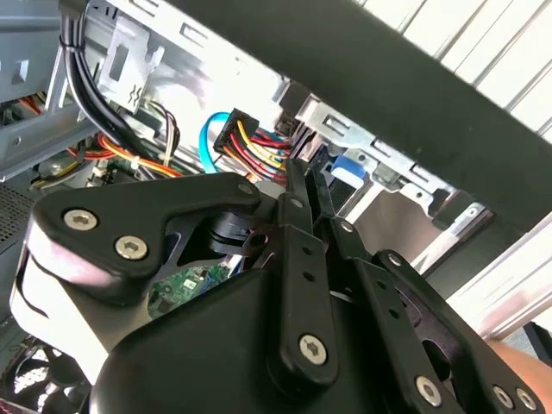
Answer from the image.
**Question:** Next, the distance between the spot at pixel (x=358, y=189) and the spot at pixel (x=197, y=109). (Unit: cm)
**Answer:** about 20.3cm

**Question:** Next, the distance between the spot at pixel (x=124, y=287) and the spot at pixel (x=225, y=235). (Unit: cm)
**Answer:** about 4.8cm

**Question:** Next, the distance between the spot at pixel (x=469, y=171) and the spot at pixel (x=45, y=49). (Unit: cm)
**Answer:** about 30.1cm

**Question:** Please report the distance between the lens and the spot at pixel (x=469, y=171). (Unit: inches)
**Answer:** about 5.8in

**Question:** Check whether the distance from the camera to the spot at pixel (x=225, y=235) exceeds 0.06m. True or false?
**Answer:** true

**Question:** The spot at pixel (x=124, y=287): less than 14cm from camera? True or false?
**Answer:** true

